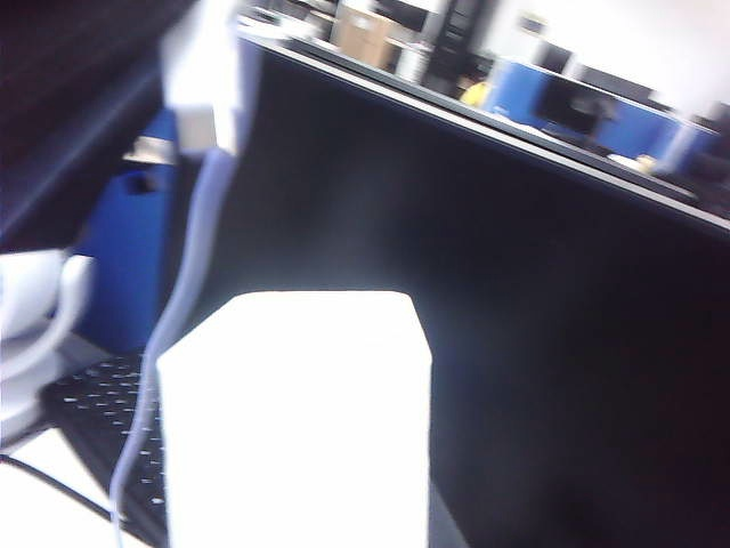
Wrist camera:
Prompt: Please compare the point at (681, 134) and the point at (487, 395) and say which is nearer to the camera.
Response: the point at (487, 395)

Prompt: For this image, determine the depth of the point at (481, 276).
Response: about 37.8 centimetres

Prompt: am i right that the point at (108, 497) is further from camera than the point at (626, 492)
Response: yes

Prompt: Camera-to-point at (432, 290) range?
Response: about 39.9 centimetres

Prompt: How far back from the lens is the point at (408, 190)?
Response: about 37.5 centimetres

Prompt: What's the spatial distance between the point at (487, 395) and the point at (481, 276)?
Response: about 10.3 centimetres

